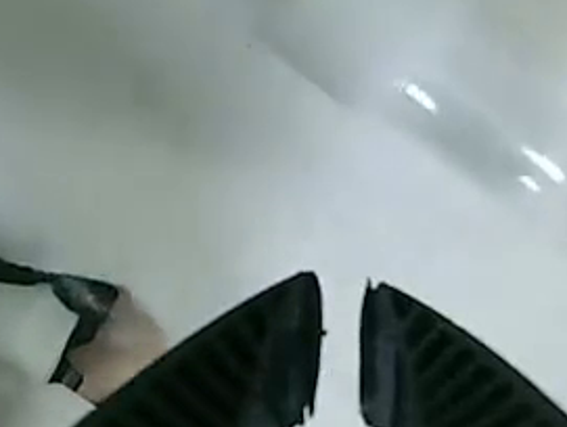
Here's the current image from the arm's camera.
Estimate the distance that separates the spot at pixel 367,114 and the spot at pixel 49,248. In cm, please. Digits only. 7.7
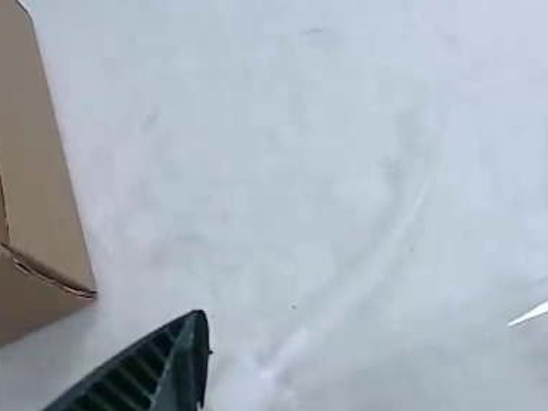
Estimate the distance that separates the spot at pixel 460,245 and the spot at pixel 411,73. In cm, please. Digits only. 6.8
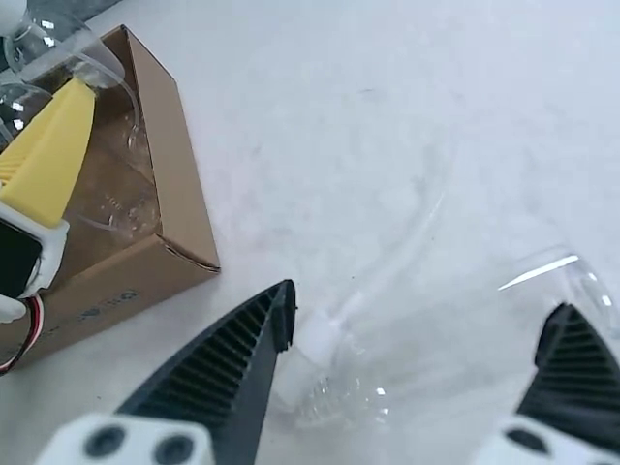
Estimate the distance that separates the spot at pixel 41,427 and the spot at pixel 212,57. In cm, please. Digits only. 25.1
